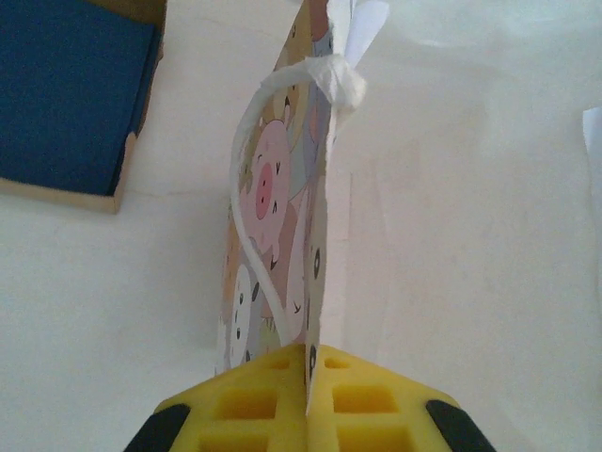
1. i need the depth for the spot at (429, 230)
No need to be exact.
44 cm
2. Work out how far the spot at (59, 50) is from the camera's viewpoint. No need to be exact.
34 cm
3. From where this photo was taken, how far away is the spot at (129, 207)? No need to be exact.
35 cm
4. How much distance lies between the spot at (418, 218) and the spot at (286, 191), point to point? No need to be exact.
35 cm
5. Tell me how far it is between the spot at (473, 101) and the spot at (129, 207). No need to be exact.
44 cm
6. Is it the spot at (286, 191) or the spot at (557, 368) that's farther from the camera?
The spot at (557, 368)
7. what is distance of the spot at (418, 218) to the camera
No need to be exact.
44 cm
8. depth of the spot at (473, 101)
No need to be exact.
49 cm
